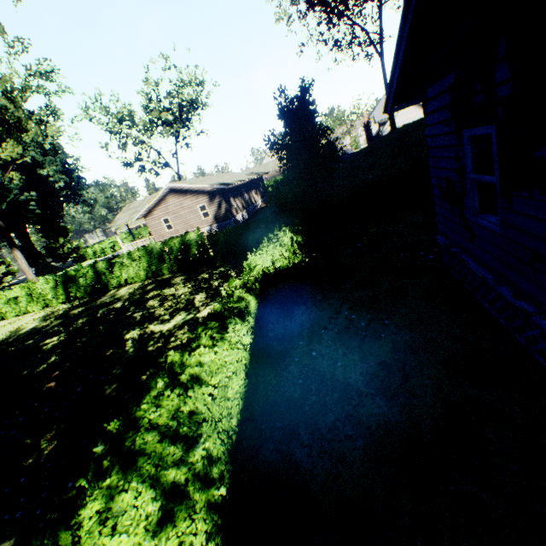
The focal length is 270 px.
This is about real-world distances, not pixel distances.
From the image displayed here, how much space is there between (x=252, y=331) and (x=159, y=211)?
30.2m

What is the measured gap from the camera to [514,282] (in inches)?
167

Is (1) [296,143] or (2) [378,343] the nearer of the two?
(2) [378,343]

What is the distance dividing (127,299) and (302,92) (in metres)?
16.2

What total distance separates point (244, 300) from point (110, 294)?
17853 millimetres

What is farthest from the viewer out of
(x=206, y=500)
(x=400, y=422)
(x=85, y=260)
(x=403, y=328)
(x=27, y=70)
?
(x=85, y=260)

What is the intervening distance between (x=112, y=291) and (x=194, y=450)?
20946 mm

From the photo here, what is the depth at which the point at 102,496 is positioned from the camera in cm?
281

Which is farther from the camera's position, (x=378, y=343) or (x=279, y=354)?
(x=279, y=354)

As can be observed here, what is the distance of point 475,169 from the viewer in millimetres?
4785

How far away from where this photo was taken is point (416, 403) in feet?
14.1

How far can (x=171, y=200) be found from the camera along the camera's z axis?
30.7 m

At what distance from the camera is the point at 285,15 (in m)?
31.5

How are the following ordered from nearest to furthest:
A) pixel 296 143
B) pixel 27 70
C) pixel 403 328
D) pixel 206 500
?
pixel 206 500, pixel 403 328, pixel 296 143, pixel 27 70

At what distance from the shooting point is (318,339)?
6617mm

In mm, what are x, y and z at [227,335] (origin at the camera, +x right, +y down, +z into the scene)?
(-741, 1017, 4430)

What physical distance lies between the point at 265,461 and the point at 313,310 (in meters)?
4.40

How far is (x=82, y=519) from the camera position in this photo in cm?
248

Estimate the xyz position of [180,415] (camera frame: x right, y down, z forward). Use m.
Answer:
(-1.11, 1.72, 3.28)

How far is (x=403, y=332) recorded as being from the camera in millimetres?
5875

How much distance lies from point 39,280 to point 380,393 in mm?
26922

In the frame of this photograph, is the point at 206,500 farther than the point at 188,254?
No

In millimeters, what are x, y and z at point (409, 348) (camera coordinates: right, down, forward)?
(2687, 1491, 5391)
